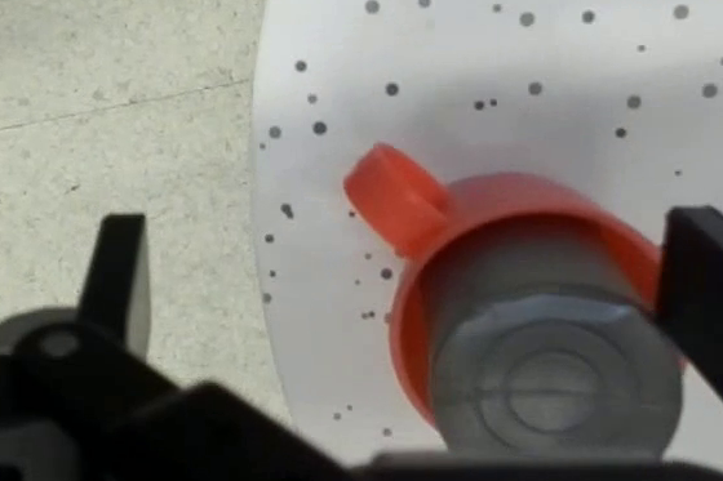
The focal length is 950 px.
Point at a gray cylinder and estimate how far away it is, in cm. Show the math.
Pixel: (555, 361)
Opposite edges: (430, 341), (665, 338)
Size in pixels = sqrt((665 - 430)^2 + (341 - 338)^2) = 235 px
Physical size: about 3.8 cm
Distance = focal length * physical size / size in pixels = 950 * 3.8 / 235 = 15.4 cm
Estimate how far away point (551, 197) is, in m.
0.189
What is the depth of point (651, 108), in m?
0.209
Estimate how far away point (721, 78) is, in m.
0.205
